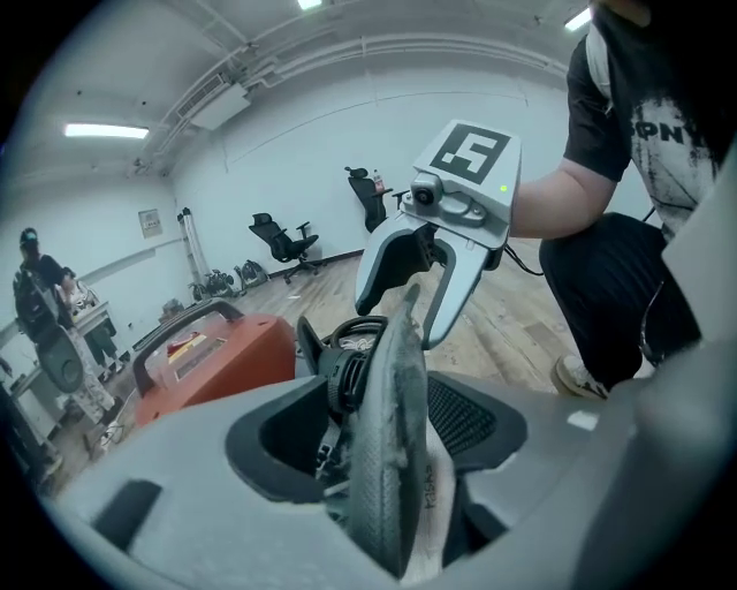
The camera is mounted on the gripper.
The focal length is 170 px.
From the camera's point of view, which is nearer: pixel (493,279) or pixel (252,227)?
Pixel (493,279).
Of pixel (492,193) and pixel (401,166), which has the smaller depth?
Pixel (492,193).
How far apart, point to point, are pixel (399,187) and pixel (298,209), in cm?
147 cm.
